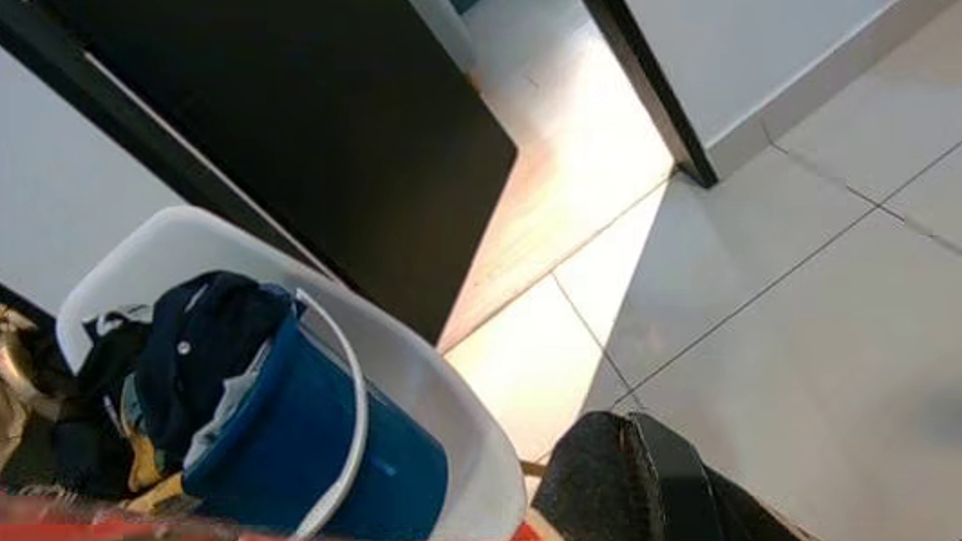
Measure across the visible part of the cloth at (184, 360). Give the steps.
Physical size ≈ 16.9 cm
Edge pixels: (145, 417), (244, 277)
Apparent size = √((244 − 145)² + (417 − 277)²) = 171 px
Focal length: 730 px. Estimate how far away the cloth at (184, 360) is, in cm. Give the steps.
Distance = focal length × physical size ÷ apparent size = 730 × 16.9 ÷ 171 = 72.1 cm
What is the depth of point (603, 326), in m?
1.320
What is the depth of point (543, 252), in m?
1.558
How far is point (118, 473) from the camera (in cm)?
70.4
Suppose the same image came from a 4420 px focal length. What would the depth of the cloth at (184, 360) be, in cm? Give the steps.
Distance = focal length × physical size ÷ apparent size = 4420 × 16.9 ÷ 171 = 436.8 cm
